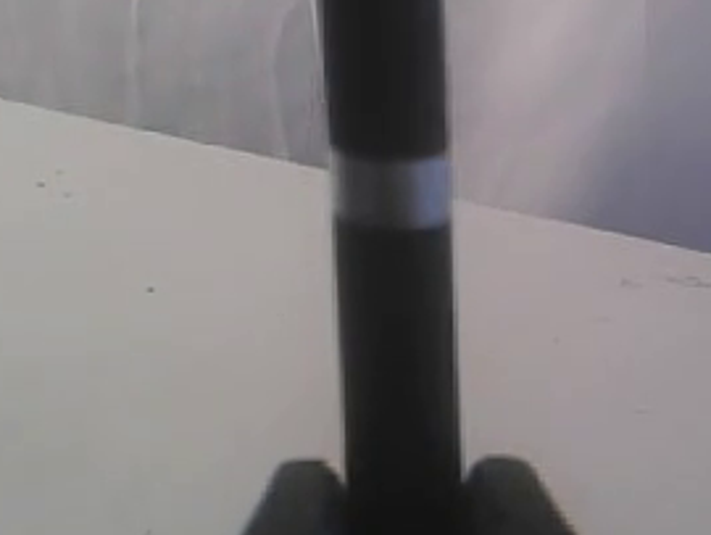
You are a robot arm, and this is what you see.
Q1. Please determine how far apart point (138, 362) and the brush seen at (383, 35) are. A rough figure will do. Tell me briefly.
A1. The distance of point (138, 362) from the brush seen at (383, 35) is about 52 centimeters.

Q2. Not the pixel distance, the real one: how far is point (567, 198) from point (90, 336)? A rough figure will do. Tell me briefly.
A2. Point (567, 198) and point (90, 336) sit about 31 centimeters from each other.

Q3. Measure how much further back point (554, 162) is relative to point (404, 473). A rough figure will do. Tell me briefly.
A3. Seen from the camera, point (554, 162) lies further off than point (404, 473) by about 67 centimeters.

